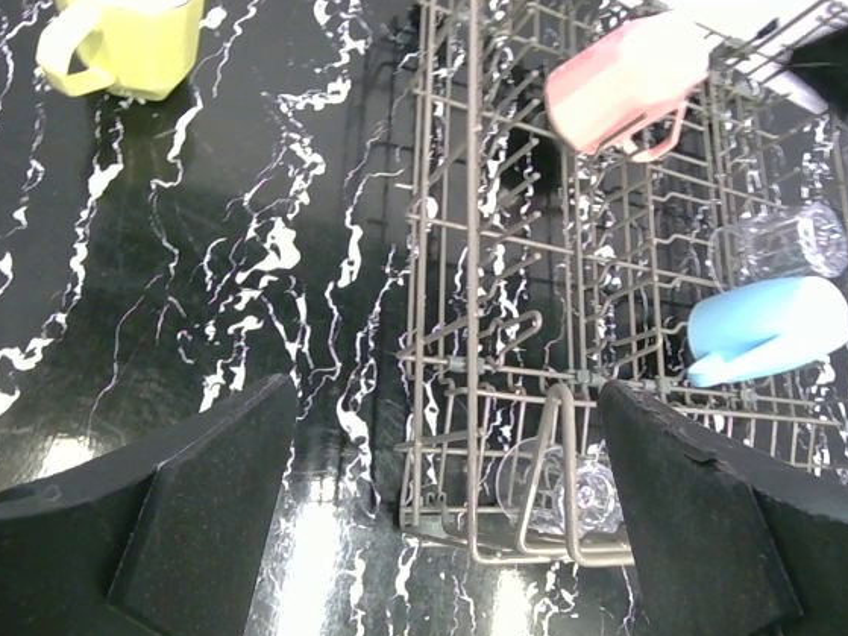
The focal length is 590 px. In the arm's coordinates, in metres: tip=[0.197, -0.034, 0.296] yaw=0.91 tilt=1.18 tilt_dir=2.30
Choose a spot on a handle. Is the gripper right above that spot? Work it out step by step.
Handle: pixel (78, 22)
Where the gripper would land: (278, 451)
Offset right in the image ≈ -0.141 m
Offset up in the image ≈ 0.219 m
Image right, in the arm's axes = (cos(yaw), sin(yaw)) = (cos(0.91), sin(0.91)) = (0.614, 0.790)
Image up, in the arm's axes = (-sin(yaw), cos(yaw)) = (-0.790, 0.614)
Move = offset right · image right + offset up · image up = -0.141 · (0.614, 0.790) + 0.219 · (-0.790, 0.614) = (-0.260, 0.023) m
Goal = tip + move = (0.197, -0.034) + (-0.260, 0.023) = (-0.063, -0.011) m
Length of the move = √((-0.260)² + 0.023²) = 0.261 m
Lined up (within 0.02 m)? 0.261 ≥ 0.02, so no
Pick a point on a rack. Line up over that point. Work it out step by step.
Rack: pixel (549, 295)
Where the gripper would land: (278, 451)
Offset right in the image ≈ 0.224 m
Offset up in the image ≈ 0.145 m
Image right, in the arm's axes = (cos(yaw), sin(yaw)) = (cos(0.91), sin(0.91)) = (0.614, 0.790)
Image up, in the arm's axes = (-sin(yaw), cos(yaw)) = (-0.790, 0.614)
Move = offset right · image right + offset up · image up = 0.224 · (0.614, 0.790) + 0.145 · (-0.790, 0.614) = (0.023, 0.266) m
Goal = tip + move = (0.197, -0.034) + (0.023, 0.266) = (0.220, 0.232) m
Length of the move = √(0.023² + 0.266²) = 0.267 m
Lined up before the move (within 0.02 m)? 0.267 ≥ 0.02, so no
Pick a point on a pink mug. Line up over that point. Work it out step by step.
Pink mug: pixel (640, 72)
Where the gripper would land: (278, 451)
Offset right in the image ≈ 0.226 m
Offset up in the image ≈ 0.287 m
Image right, in the arm's axes = (cos(yaw), sin(yaw)) = (cos(0.91), sin(0.91)) = (0.614, 0.790)
Image up, in the arm's axes = (-sin(yaw), cos(yaw)) = (-0.790, 0.614)
Move = offset right · image right + offset up · image up = 0.226 · (0.614, 0.790) + 0.287 · (-0.790, 0.614) = (-0.088, 0.355) m
Goal = tip + move = (0.197, -0.034) + (-0.088, 0.355) = (0.109, 0.321) m
Length of the move = √((-0.088)² + 0.355²) = 0.366 m
Lined up before the move (within 0.02 m)? 0.366 ≥ 0.02, so no
